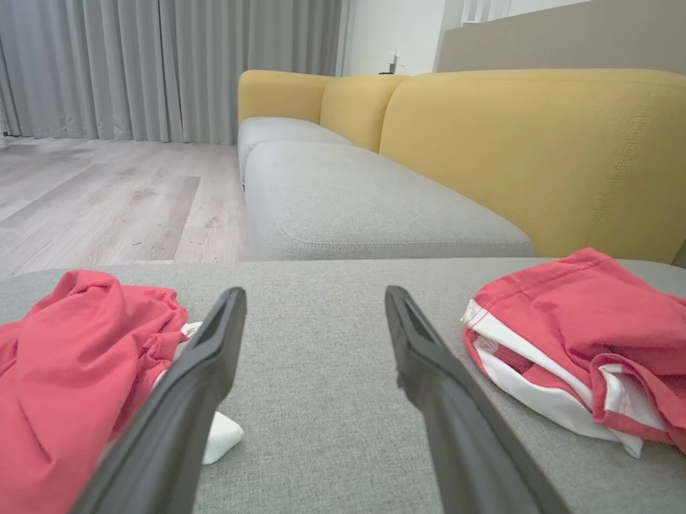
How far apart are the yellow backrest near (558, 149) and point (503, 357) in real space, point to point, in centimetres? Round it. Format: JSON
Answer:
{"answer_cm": 67}
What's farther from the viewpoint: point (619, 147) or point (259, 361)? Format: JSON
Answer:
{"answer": "point (619, 147)"}
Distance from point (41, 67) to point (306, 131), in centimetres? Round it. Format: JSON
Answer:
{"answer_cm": 266}
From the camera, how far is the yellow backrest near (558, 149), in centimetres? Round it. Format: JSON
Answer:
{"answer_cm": 77}
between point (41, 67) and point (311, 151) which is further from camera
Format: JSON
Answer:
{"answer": "point (41, 67)"}
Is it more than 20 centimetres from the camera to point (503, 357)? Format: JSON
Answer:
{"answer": true}
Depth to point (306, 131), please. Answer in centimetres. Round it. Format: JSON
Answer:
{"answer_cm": 188}
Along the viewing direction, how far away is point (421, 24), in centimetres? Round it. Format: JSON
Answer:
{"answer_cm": 191}
